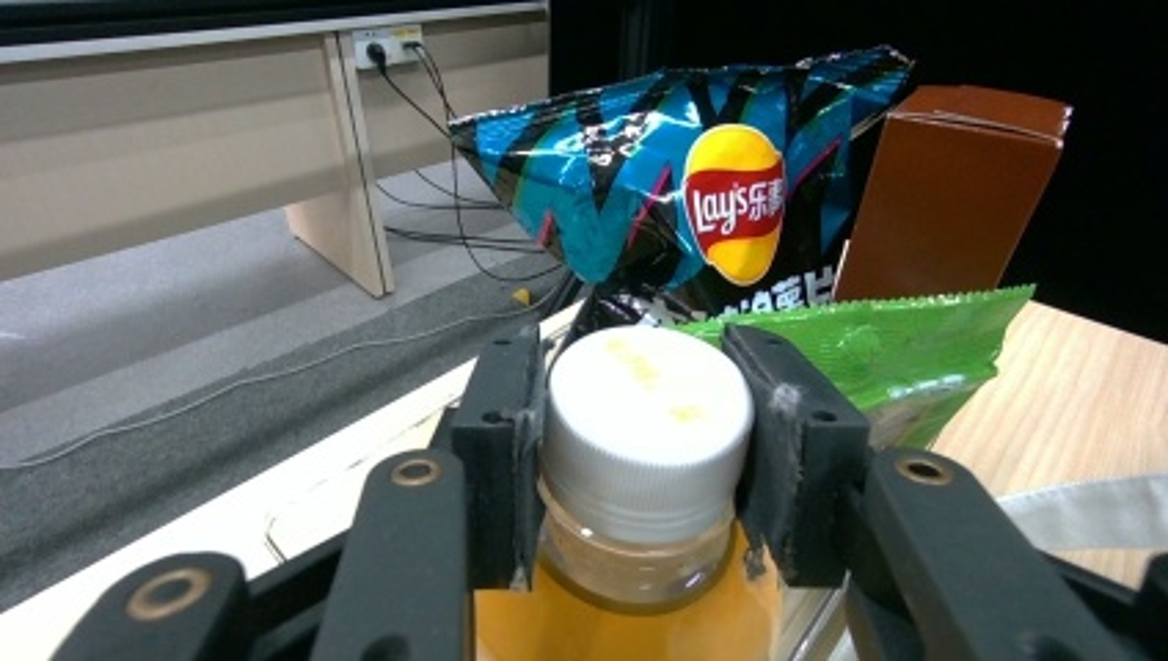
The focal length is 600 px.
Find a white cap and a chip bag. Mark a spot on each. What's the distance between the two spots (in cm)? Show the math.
White cap: at (651, 417), depth ≈ 8.1 cm
Chip bag: at (670, 174), depth ≈ 19.7 cm
Gap in the image plane ≈ 6.6 cm
Depth gap = 19.7 - 8.1 = 11.6 cm
Distance = sqrt(gap in the image plane^2 + depth gap^2) = sqrt(6.6^2 + 11.6^2) = 13.3 cm
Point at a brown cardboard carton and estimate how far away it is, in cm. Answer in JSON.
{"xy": [971, 139], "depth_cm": 18.4}
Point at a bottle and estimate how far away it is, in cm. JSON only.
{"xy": [645, 596], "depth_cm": 8.3}
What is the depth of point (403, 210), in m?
2.092
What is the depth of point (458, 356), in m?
1.451
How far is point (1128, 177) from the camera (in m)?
0.874
